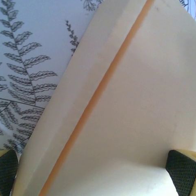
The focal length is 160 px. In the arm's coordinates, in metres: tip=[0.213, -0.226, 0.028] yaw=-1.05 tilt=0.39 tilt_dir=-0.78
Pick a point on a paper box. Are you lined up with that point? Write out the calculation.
Paper box: at (137, 106)
Going straight down, the gripper lands at: (92, 156)
Error right in the picture ≈ 0.021 m
Error up in the picture ≈ 0.032 m
Picture right, in the arm's axes = (cos(yaw), sin(yaw)) = (cos(-1.05), sin(-1.05)) = (0.498, -0.867)
Picture up, in the arm's axes = (-sin(yaw), cos(yaw)) = (0.867, 0.498)
Move = error right × picture right + error up × picture up = 0.021 × (0.498, -0.867) + 0.032 × (0.867, 0.498) = (0.038, -0.002) m
New position = tip + move = (0.213, -0.226) + (0.038, -0.002) = (0.251, -0.228) m
Distance to move = √(0.038² + (-0.002)²) = 0.038 m
Lined up (within 0.02 m)? 0.038 ≥ 0.02, so no
